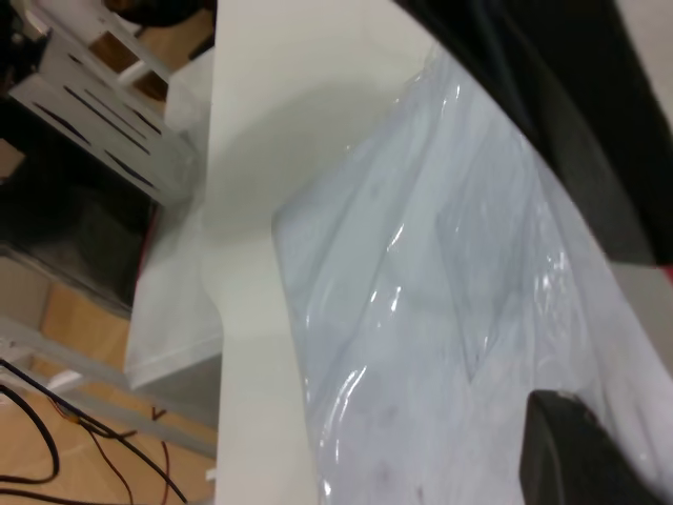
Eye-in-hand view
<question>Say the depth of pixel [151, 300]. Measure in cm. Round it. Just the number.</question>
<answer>105</answer>
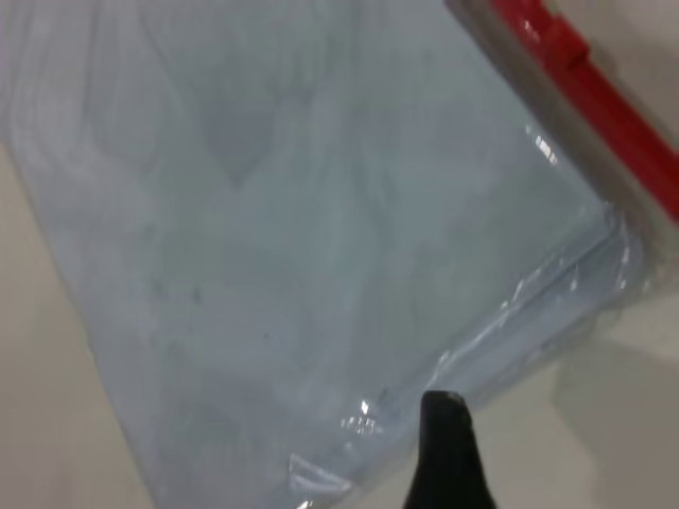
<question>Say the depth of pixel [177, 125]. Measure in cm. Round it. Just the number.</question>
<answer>26</answer>
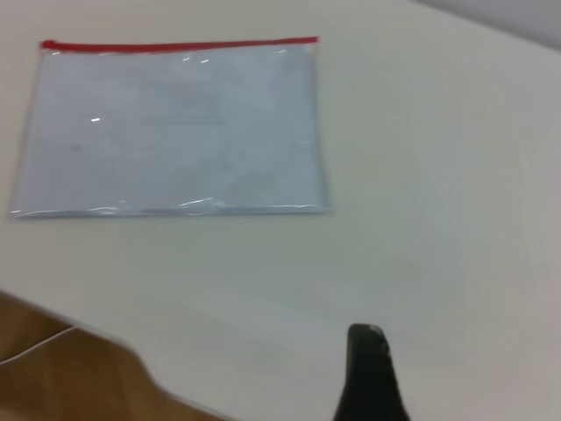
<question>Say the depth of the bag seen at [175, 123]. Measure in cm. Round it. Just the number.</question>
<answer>60</answer>
